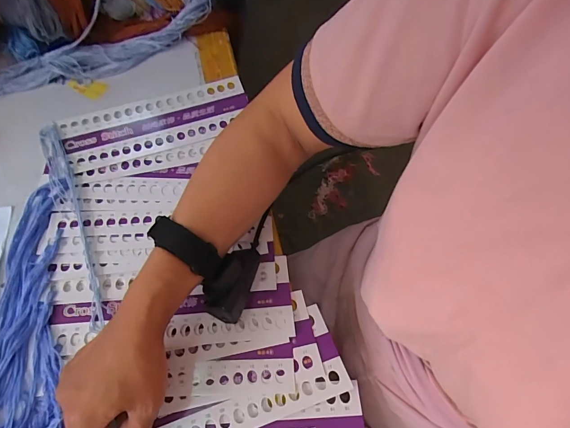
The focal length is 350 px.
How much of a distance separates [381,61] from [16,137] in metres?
0.442

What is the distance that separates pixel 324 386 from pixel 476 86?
0.867 ft

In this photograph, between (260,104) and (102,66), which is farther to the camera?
(102,66)

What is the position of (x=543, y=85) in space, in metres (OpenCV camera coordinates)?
(0.112, -0.055, 0.169)

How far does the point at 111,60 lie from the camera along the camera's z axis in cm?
47.8

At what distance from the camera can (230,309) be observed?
0.300 metres

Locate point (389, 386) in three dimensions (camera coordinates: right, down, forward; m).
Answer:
(0.100, 0.168, 0.335)

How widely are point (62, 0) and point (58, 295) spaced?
0.374 m

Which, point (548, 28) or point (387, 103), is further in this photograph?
point (387, 103)

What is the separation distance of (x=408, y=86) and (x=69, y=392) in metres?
0.320

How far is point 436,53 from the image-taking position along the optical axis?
0.683 feet

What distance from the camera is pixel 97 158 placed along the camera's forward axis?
0.412m

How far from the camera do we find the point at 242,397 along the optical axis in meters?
0.309

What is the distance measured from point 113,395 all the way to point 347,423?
20.3 centimetres

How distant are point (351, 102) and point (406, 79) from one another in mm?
39

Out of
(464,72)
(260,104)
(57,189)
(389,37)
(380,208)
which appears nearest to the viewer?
(464,72)

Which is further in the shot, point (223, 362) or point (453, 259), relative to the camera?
point (223, 362)

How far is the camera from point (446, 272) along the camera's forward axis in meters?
0.213

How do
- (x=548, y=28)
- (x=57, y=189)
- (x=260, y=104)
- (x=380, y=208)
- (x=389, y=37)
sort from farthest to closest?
1. (x=380, y=208)
2. (x=57, y=189)
3. (x=260, y=104)
4. (x=389, y=37)
5. (x=548, y=28)

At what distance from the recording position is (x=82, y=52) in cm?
47.0

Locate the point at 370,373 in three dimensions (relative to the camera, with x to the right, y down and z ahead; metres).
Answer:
(0.084, 0.161, 0.347)

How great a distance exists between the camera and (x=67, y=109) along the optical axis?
0.441 m

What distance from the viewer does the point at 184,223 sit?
28.4cm
